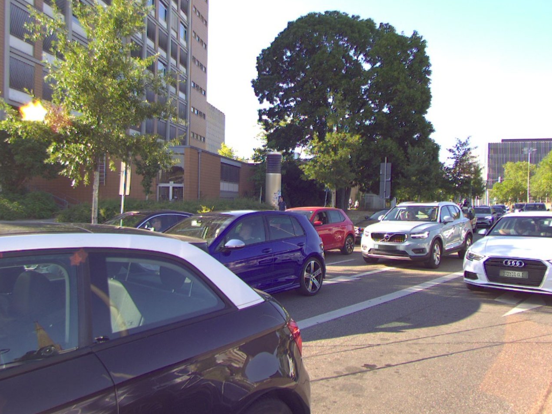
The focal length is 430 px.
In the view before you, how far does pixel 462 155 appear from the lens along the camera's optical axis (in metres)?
38.5

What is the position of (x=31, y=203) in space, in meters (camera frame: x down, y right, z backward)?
(-0.19, -14.72, -24.51)

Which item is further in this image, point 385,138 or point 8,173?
point 385,138

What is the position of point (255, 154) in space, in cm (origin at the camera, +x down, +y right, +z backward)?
(-364, -155, -3066)

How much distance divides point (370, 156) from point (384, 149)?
139 cm

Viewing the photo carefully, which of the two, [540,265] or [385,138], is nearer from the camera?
[540,265]

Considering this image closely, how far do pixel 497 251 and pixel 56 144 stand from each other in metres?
9.98

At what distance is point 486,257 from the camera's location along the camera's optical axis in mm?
7631

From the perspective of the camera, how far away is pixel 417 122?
40104 millimetres

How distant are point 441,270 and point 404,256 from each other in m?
0.97

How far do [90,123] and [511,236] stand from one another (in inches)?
347

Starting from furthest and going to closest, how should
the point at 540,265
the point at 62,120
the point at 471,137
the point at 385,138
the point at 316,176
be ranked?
the point at 471,137 > the point at 385,138 > the point at 316,176 > the point at 62,120 > the point at 540,265

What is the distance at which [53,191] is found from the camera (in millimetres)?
30428

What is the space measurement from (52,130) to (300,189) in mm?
42292

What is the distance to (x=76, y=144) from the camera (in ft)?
35.4

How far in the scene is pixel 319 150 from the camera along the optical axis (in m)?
19.1

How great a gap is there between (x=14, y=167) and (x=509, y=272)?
93.6ft

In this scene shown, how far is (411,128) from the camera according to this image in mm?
39441

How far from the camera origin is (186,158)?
29.8 meters

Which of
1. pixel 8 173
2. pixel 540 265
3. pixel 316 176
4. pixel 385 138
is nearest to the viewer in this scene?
pixel 540 265

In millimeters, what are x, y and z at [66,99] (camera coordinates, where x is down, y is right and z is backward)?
(-2411, -4884, -9569)

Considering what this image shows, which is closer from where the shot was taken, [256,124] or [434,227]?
[434,227]

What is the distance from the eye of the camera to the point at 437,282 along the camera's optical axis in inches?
342
